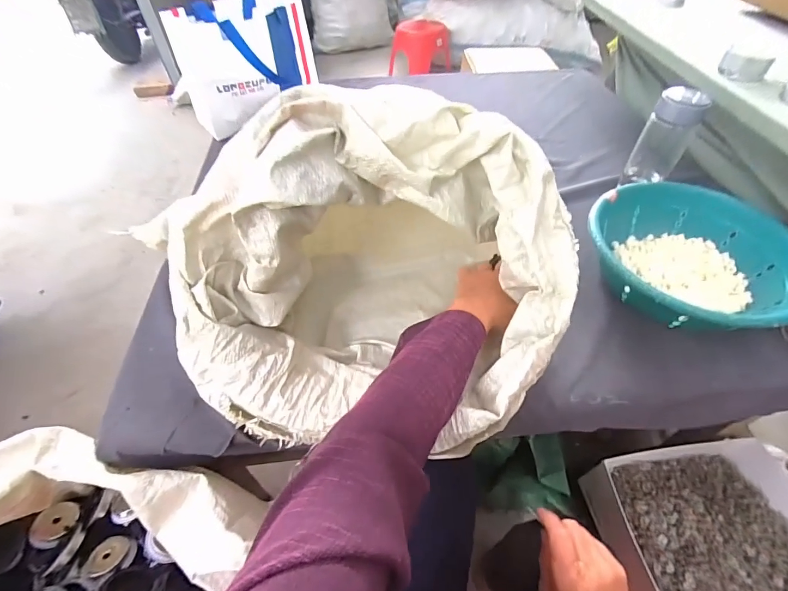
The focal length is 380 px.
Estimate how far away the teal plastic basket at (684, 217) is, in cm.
53.1
